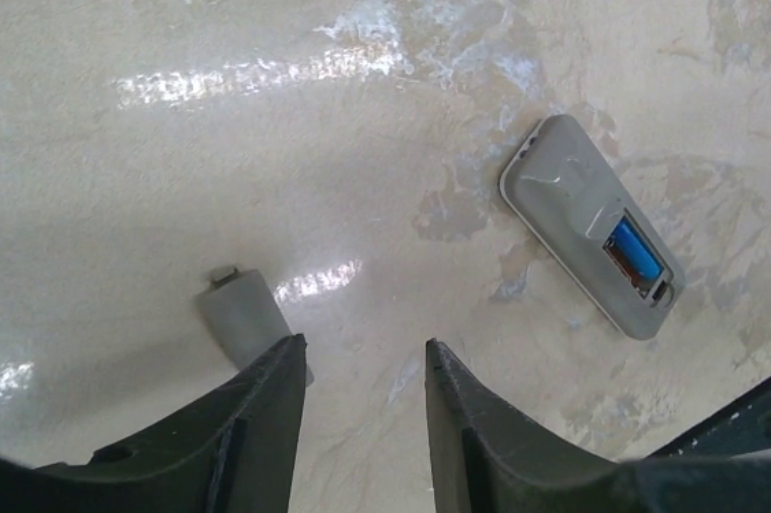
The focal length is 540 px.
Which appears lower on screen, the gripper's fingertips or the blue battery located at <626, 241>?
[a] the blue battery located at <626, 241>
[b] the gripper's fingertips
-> [b]
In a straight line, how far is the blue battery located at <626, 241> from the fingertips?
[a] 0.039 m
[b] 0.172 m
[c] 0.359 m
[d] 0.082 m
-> [b]
